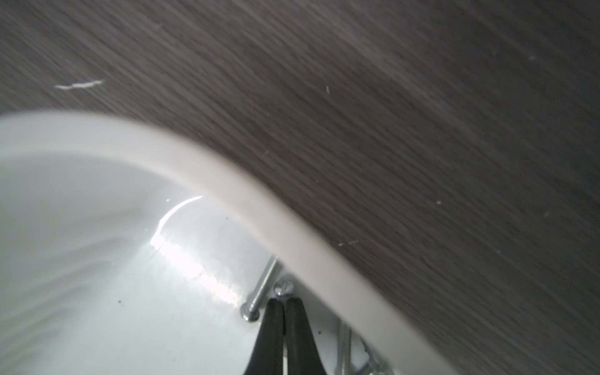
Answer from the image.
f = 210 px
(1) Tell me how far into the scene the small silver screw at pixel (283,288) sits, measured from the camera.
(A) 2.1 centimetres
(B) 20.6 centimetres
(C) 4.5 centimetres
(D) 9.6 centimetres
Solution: (D)
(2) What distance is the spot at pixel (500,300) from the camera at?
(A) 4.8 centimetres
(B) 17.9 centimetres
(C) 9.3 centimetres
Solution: (C)
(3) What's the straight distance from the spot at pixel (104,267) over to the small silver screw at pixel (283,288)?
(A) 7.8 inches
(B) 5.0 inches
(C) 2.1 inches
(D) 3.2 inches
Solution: (D)
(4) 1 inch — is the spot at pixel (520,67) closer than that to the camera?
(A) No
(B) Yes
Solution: (A)
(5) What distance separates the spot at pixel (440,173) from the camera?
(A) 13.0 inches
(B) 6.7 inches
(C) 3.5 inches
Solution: (C)
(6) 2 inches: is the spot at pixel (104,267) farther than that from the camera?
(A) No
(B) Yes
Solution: (B)
